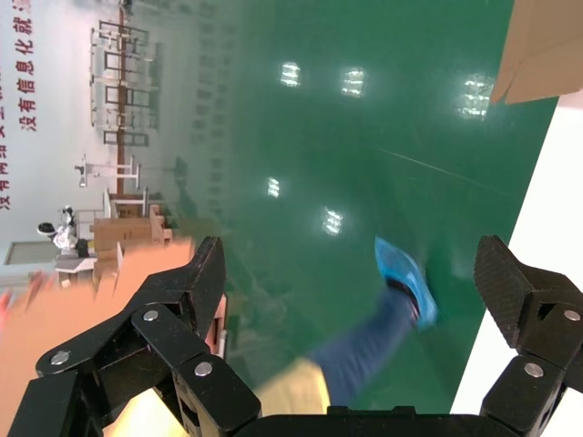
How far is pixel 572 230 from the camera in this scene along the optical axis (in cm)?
27.8

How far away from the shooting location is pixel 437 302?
1.300ft

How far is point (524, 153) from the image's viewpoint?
1.012 feet

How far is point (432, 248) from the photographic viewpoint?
40.0 cm

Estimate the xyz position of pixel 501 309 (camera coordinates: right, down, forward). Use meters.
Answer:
(0.071, 0.031, 0.128)

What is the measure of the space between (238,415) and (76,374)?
4.0 cm

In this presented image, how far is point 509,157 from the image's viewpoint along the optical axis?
32.0 centimetres

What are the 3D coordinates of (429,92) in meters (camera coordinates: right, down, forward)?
(0.141, -0.129, 0.394)

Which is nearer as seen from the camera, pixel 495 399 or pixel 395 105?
pixel 495 399

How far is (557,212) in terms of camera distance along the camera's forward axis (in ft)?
0.942

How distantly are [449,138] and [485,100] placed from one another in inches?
1.93

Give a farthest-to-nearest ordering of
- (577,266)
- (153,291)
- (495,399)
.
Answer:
(577,266) > (153,291) > (495,399)

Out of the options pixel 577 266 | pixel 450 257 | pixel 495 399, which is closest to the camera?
pixel 495 399

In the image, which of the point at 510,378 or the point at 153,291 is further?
the point at 153,291

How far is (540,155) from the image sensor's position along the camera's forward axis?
0.973 feet

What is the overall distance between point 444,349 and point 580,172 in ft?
0.700

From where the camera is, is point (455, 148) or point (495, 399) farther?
point (455, 148)

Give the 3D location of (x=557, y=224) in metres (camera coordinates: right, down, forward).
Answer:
(0.206, 0.004, 0.288)

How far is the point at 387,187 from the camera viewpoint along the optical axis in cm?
45.5

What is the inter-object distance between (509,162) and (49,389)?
0.343 meters

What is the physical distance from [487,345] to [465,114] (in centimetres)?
21.5

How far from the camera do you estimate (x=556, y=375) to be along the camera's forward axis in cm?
7.6

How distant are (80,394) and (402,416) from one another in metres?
0.068
